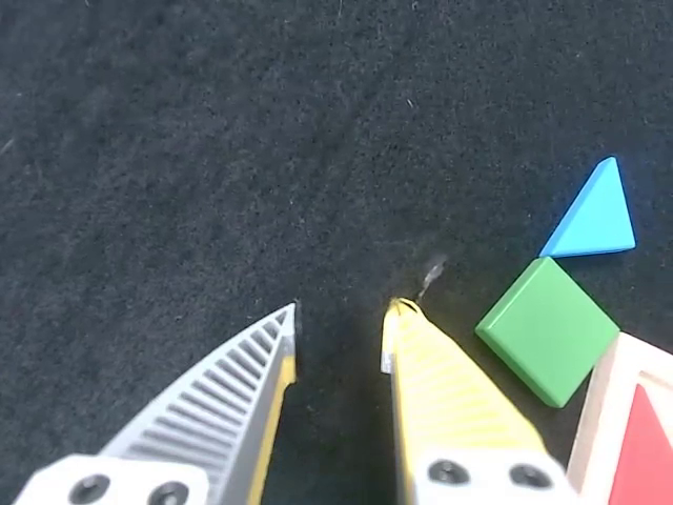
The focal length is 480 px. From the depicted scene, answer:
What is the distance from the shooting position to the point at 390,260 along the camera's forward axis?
155mm

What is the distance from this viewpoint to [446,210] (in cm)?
16.1

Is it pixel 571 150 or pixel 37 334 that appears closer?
pixel 37 334

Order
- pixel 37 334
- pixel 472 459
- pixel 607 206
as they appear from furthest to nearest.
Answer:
pixel 607 206 > pixel 37 334 > pixel 472 459

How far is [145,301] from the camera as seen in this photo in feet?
0.46

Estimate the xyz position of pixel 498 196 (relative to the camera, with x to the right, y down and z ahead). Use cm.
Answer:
(6.0, -1.7, 16.6)

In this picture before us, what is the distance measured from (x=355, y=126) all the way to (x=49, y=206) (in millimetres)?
98

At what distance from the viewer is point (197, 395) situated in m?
0.10

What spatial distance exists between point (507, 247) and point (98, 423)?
0.14m

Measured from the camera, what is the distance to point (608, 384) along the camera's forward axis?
153 millimetres

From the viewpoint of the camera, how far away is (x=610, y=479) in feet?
0.48

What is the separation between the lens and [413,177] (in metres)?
0.16

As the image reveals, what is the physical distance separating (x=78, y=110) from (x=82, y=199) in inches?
1.11

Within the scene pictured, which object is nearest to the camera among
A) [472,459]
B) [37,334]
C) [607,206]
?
[472,459]

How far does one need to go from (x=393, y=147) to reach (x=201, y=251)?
2.85 inches

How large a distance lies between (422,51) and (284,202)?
76mm

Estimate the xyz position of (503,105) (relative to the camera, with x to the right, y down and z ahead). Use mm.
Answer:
(64, -50, 173)

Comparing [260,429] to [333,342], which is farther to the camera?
[333,342]

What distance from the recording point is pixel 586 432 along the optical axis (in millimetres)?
152

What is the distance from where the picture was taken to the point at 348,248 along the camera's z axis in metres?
0.15

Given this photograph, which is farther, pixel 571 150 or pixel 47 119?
pixel 571 150

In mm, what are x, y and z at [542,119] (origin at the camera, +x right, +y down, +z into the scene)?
(79, -46, 174)

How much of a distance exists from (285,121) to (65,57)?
0.232 feet
